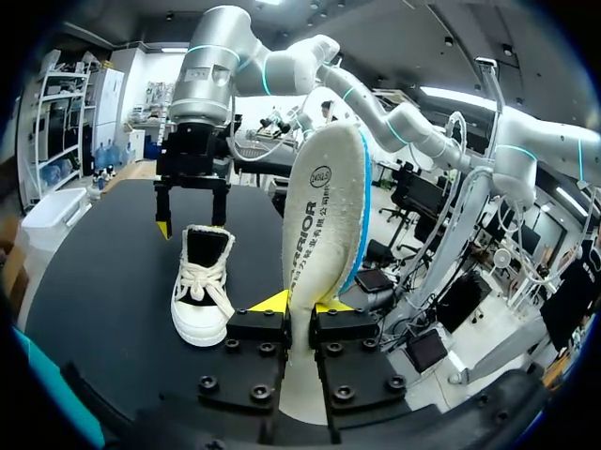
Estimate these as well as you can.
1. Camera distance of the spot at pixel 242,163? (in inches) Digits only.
54.2
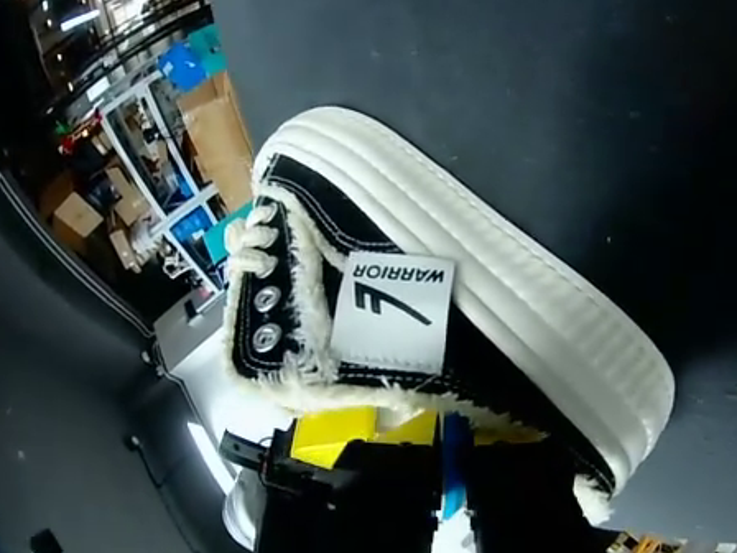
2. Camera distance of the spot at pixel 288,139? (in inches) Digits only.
6.4
